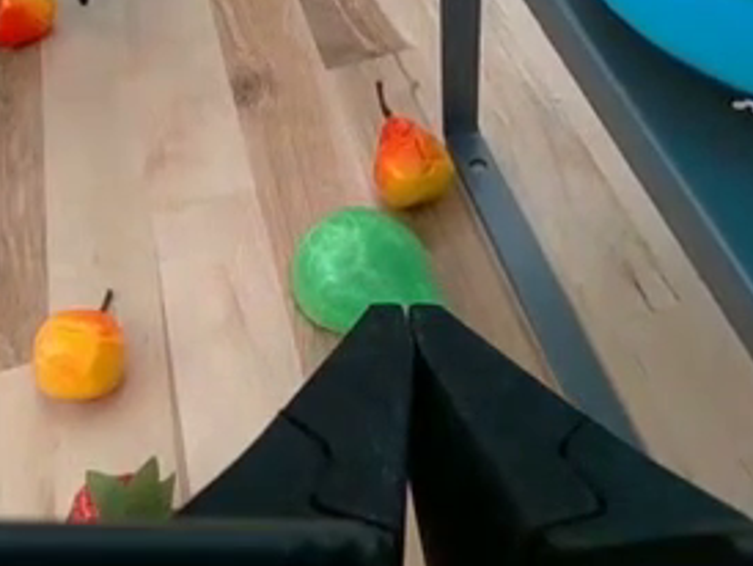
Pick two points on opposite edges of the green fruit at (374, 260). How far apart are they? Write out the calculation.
Actual span ≈ 4.8 cm
Opposite edges: (292, 285), (421, 247)
Span in pixels = √((421 - 292)² + (285 - 247)²) = 134 px
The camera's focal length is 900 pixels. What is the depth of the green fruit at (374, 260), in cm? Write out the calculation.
Depth = focal length × actual span / span in pixels = 900 × 4.8 / 134 = 32.2 cm
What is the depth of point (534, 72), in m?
0.394
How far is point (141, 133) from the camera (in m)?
0.400
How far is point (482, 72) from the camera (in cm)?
39.8
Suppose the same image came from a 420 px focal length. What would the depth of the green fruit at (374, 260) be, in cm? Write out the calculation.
Depth = focal length × actual span / span in pixels = 420 × 4.8 / 134 = 15.0 cm
